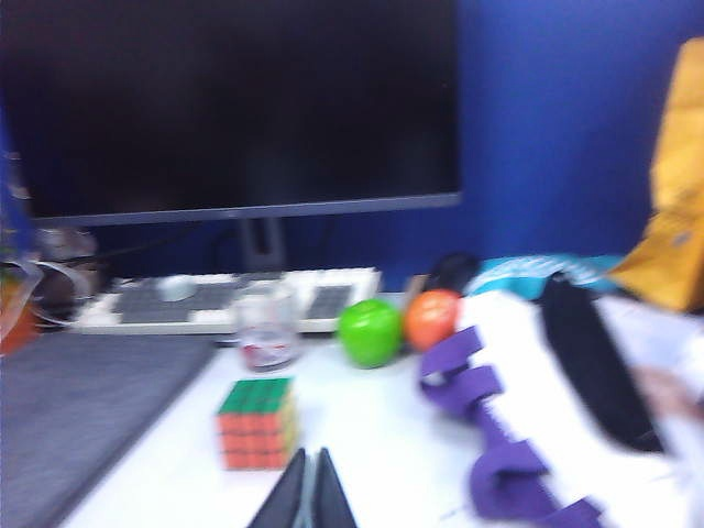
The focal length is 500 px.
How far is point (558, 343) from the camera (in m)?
0.481
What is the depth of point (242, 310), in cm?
59.1
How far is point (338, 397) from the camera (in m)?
0.549
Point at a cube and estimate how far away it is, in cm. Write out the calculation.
Location: (257, 422)
Endpoints: (253, 380), (258, 469)
Size in pixels = sqrt((258 - 253)**2 + (469 - 380)**2) = 89 px
Physical size ~ 7.8 cm
Distance = focal length * physical size / size in pixels = 500 * 7.8 / 89 = 43.8 cm
